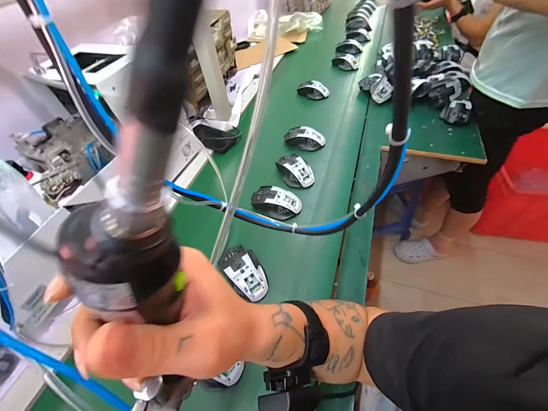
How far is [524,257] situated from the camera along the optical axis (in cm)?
135.9

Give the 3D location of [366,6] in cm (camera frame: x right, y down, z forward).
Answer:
(50.9, -108.5, 133.1)

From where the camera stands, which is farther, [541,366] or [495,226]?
[495,226]

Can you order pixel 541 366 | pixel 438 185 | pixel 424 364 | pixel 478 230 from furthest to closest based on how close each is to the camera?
pixel 478 230 > pixel 438 185 > pixel 424 364 > pixel 541 366

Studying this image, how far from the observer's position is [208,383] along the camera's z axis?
37.1cm

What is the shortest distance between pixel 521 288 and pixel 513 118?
1.15 meters

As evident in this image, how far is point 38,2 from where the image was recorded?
0.13 m

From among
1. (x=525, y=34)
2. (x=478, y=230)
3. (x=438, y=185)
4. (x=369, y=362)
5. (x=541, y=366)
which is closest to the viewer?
(x=541, y=366)

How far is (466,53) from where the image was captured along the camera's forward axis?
1247 millimetres

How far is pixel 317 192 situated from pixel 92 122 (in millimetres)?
499

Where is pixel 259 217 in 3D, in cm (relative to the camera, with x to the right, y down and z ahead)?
(-2.0, 1.6, 35.7)

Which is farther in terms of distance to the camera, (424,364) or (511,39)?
(511,39)

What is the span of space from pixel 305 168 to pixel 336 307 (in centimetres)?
39.1

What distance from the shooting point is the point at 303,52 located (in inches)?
45.93

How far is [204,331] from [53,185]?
447mm

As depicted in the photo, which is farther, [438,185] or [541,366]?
[438,185]

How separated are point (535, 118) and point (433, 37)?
2.073 ft

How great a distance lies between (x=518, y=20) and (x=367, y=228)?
572 millimetres

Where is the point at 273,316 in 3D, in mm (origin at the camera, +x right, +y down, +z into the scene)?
(0, 92, 205)

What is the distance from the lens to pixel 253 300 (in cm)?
44.5

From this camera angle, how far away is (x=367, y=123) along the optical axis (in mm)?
748

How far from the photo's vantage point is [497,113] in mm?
724

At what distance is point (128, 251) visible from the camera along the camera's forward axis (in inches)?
3.56
